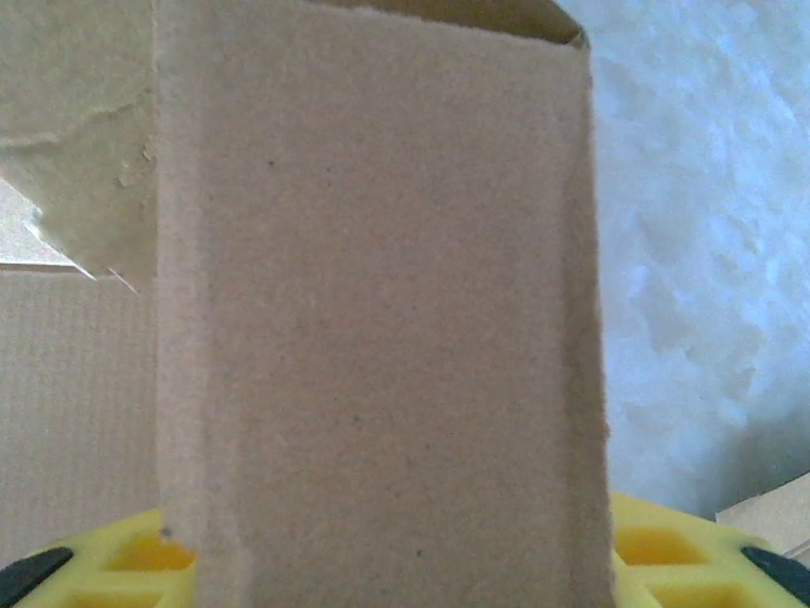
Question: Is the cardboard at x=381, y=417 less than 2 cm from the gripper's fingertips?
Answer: no

